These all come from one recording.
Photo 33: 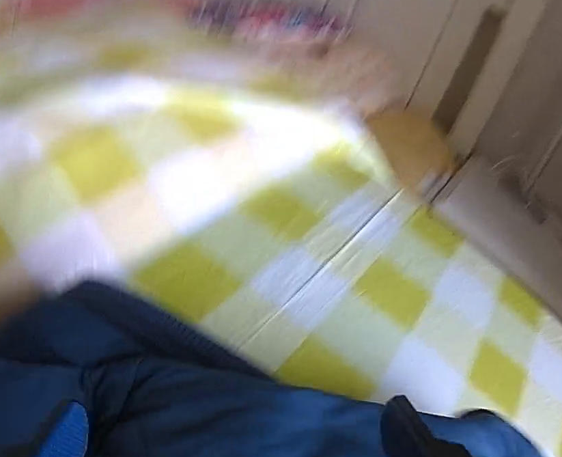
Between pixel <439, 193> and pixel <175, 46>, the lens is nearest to pixel <175, 46>.
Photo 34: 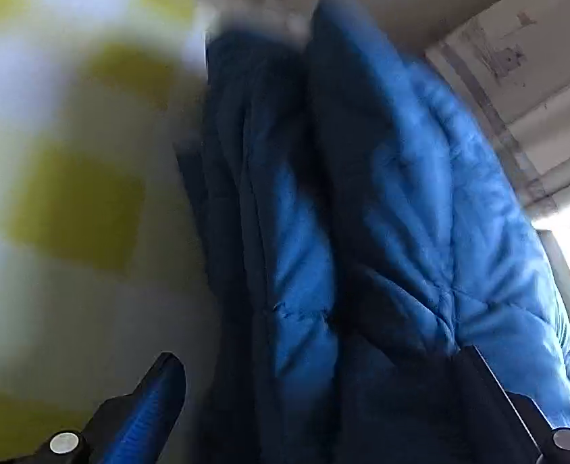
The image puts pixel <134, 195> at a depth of 8in.
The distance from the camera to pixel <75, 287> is 6in.
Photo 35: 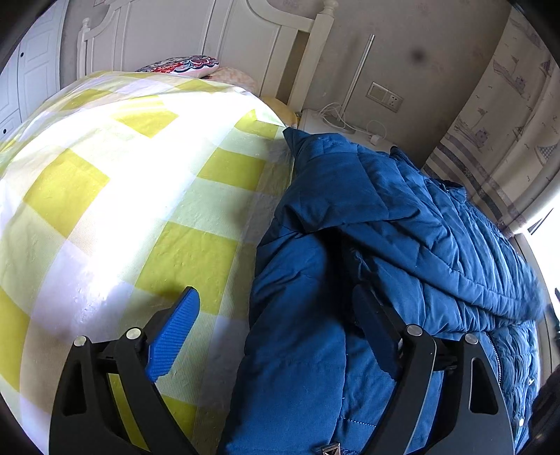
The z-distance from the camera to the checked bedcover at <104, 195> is 4in.
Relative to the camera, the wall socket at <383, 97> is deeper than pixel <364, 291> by 26in.
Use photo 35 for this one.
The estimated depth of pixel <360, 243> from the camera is 5in.
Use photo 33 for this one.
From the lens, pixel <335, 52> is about 36in away.
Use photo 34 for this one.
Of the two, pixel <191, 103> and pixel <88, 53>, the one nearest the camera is pixel <88, 53>.
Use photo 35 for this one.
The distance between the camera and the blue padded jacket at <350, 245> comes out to 5in.
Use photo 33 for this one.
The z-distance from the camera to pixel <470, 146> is 39in.
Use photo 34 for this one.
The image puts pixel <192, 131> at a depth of 10in.
